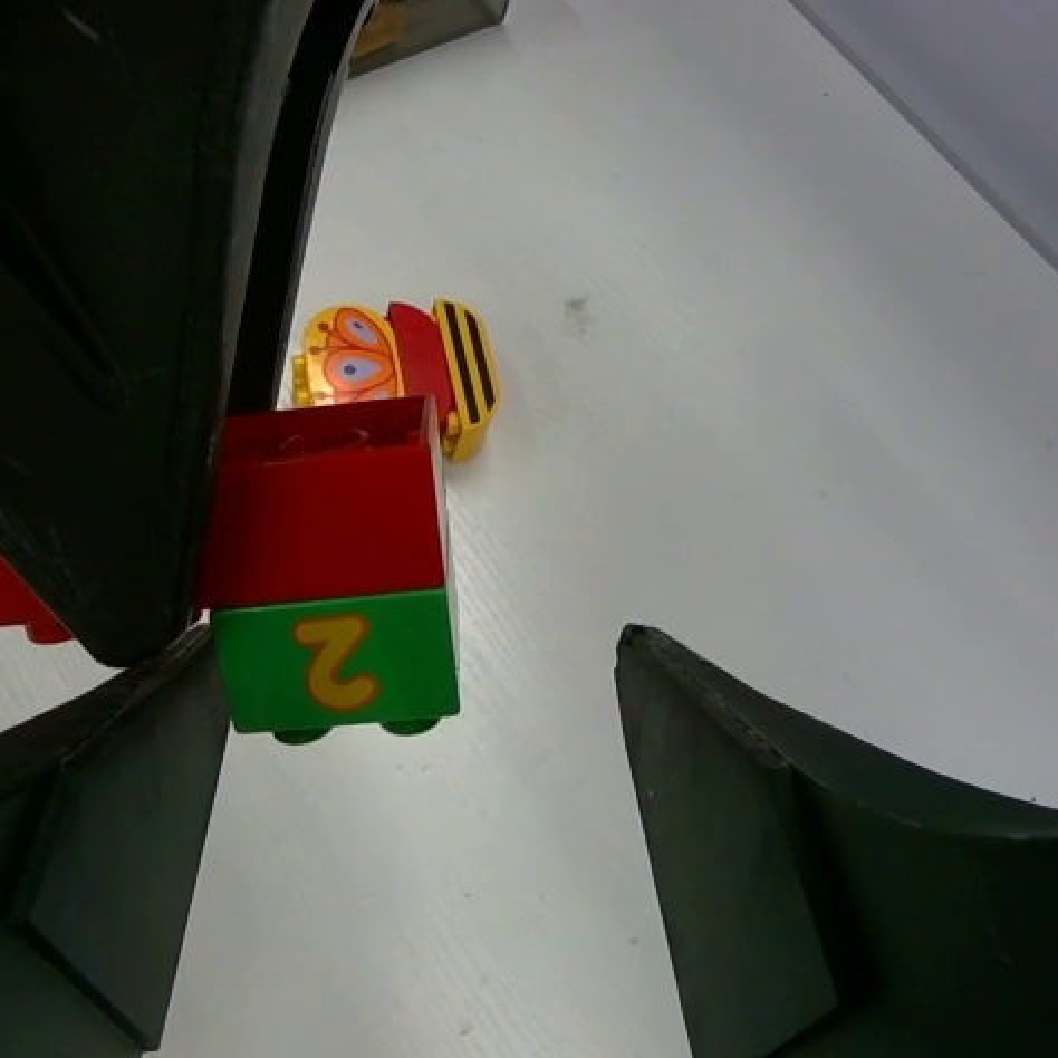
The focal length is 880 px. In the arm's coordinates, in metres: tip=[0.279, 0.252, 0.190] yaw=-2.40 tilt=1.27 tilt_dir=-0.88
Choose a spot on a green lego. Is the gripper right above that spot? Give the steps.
Green lego: at (306, 668)
Going straight down, the gripper lands at: (421, 644)
Offset right in the picture ~ -0.019 m
Offset up in the picture ~ -0.014 m
Picture right, in the arm's axes = (cos(yaw), sin(yaw)) = (cos(-2.40), sin(-2.40)) = (-0.737, -0.675)
Picture up, in the arm's axes = (-sin(yaw), cos(yaw)) = (0.675, -0.737)
Move = offset right * picture right + offset up * picture up = -0.019 * (-0.737, -0.675) + (-0.014) * (0.675, -0.737) = (0.005, 0.023) m
New position = tip + move = (0.279, 0.252) + (0.005, 0.023) = (0.284, 0.275) m
Length of the move = sqrt(0.005**2 + 0.023**2) = 0.024 m
Lined up (within 0.02 m)? 0.024 >= 0.02, so no
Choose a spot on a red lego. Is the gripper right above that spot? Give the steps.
Red lego: at (326, 512)
Going straight down, the gripper lands at: (421, 644)
Offset right in the picture ~ -0.018 m
Offset up in the picture ~ 0.003 m
Picture right, in the arm's axes = (cos(yaw), sin(yaw)) = (cos(-2.40), sin(-2.40)) = (-0.737, -0.675)
Picture up, in the arm's axes = (-sin(yaw), cos(yaw)) = (0.675, -0.737)
Move = offset right * picture right + offset up * picture up = -0.018 * (-0.737, -0.675) + 0.003 * (0.675, -0.737) = (0.015, 0.010) m
New position = tip + move = (0.279, 0.252) + (0.015, 0.010) = (0.294, 0.262) m
Length of the move = sqrt(0.015**2 + 0.010**2) = 0.018 m
Lined up (within 0.02 m)? 0.018 < 0.02, so yes
